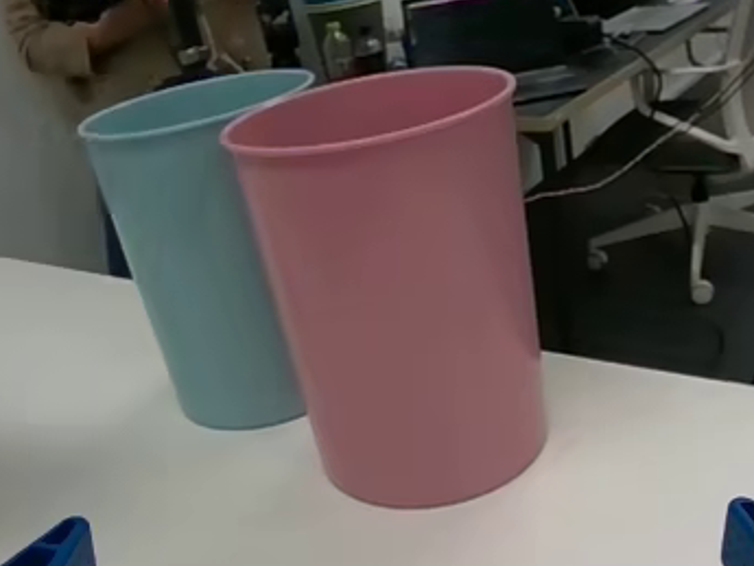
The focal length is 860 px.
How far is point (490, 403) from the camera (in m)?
0.480
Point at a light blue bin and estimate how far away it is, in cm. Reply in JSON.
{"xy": [182, 219], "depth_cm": 53.9}
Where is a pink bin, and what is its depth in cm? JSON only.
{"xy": [396, 256], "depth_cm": 42.8}
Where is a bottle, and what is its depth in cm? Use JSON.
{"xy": [337, 57], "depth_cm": 163.2}
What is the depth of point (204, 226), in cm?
54.1
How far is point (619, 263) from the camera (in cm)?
253.8
